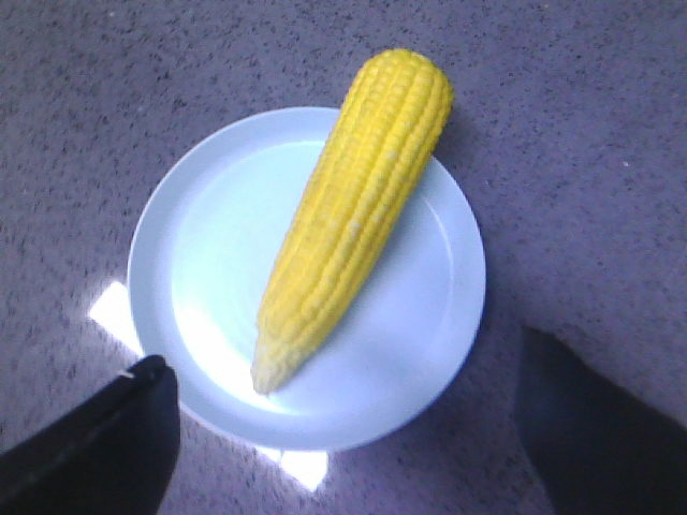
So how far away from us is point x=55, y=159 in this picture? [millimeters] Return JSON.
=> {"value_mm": 309}
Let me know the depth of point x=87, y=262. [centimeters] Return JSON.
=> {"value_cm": 29.7}
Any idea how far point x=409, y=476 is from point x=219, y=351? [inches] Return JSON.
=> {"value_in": 4.7}
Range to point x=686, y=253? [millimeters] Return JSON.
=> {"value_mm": 294}
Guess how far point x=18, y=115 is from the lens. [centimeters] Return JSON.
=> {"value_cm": 31.4}
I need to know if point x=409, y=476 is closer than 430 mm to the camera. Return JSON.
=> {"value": true}
